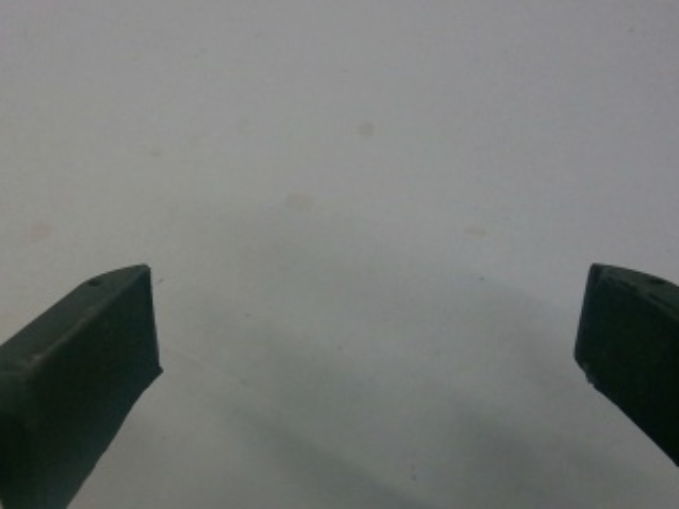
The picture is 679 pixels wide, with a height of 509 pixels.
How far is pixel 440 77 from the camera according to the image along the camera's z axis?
195 mm

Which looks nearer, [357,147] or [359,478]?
[359,478]

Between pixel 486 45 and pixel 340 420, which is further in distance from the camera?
pixel 486 45

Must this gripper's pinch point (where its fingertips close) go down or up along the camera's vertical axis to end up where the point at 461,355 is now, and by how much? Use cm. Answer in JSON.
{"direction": "down", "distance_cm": 2.1}

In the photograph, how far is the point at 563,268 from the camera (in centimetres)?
14.1

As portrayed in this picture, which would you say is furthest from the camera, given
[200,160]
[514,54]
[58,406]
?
[514,54]

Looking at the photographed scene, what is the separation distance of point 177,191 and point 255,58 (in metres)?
0.082

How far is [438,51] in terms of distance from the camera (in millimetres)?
205

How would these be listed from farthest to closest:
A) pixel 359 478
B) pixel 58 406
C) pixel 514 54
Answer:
1. pixel 514 54
2. pixel 359 478
3. pixel 58 406

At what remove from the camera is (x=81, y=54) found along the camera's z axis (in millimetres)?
209

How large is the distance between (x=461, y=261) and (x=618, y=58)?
134mm

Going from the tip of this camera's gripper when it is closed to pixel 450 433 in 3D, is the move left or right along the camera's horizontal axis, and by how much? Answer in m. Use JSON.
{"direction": "right", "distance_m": 0.023}

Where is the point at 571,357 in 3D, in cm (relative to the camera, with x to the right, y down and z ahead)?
(6.2, 2.8, 12.5)

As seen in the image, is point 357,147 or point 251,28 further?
point 251,28

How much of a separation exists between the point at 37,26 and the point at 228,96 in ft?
0.402

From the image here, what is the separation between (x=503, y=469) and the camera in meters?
0.109

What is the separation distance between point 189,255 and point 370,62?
0.388 ft

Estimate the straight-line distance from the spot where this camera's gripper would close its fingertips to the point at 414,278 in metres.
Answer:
0.032

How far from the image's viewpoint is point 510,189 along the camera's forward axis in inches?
6.25

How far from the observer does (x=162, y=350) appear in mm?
125

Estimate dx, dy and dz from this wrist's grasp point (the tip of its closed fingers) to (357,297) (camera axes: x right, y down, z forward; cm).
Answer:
(0.1, 0.6, 2.3)

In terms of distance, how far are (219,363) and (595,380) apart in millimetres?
88

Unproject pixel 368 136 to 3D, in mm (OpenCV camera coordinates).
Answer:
(11, -44, 174)

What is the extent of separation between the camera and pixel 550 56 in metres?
0.203

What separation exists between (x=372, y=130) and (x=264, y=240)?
63 mm

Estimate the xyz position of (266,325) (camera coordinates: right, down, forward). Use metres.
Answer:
(-0.021, 0.020, 0.130)

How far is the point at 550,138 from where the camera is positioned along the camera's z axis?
17.3 centimetres
